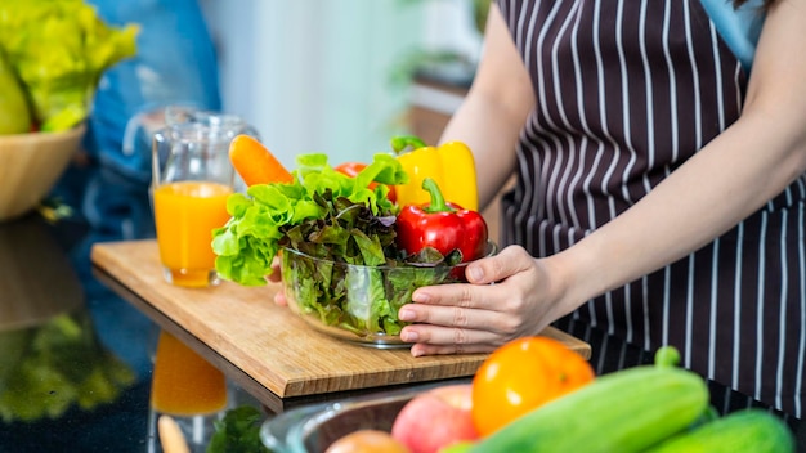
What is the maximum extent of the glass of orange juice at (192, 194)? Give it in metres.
0.174 metres
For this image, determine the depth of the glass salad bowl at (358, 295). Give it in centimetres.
161.4 centimetres
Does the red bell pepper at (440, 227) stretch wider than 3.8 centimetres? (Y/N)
Y
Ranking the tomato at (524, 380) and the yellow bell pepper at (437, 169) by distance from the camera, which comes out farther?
the yellow bell pepper
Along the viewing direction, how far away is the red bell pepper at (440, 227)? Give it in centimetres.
162.2 centimetres
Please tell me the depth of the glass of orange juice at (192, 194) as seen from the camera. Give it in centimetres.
187.9 centimetres
